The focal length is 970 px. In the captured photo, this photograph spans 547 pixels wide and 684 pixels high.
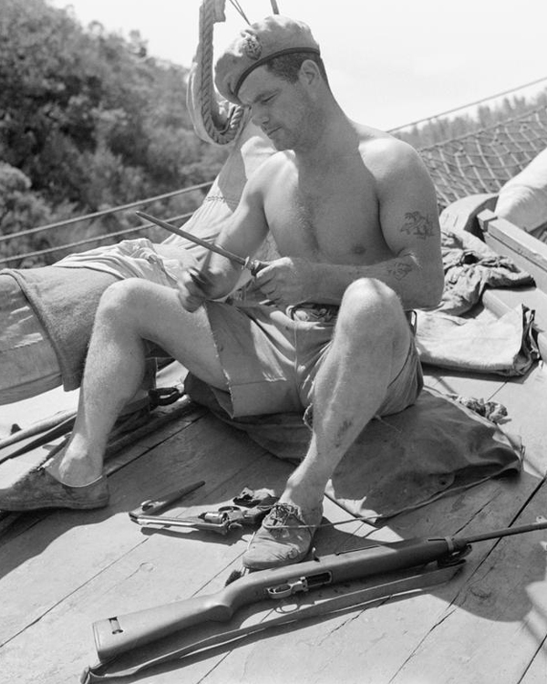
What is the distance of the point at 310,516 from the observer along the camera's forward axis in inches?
96.1

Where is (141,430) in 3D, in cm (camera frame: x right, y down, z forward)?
(-42, 28, 312)

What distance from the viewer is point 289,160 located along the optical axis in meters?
2.82

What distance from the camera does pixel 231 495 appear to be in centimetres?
275

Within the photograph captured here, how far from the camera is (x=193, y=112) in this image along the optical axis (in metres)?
4.09

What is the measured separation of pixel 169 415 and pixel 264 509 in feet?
2.45

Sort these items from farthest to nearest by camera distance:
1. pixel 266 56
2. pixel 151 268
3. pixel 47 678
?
pixel 151 268
pixel 266 56
pixel 47 678

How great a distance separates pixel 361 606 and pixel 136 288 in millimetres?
1136

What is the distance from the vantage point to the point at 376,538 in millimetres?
2479

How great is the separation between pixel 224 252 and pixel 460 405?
2.96 ft

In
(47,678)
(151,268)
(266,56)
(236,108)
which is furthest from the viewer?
(236,108)

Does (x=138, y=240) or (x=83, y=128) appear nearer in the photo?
(x=138, y=240)

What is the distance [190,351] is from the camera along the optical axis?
2875 millimetres

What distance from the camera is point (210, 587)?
233cm

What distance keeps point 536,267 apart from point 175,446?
1.80 metres

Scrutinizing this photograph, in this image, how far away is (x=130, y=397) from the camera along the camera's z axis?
9.22ft

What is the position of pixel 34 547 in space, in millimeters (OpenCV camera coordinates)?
(-639, 549, 2600)

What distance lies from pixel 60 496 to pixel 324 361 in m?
0.84

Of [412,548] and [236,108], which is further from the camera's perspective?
[236,108]

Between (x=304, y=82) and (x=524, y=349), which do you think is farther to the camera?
(x=524, y=349)

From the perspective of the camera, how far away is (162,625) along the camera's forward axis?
2.09 m

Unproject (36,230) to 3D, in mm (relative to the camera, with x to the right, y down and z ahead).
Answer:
(-1190, -562, 4895)

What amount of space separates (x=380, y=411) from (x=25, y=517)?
41.1 inches
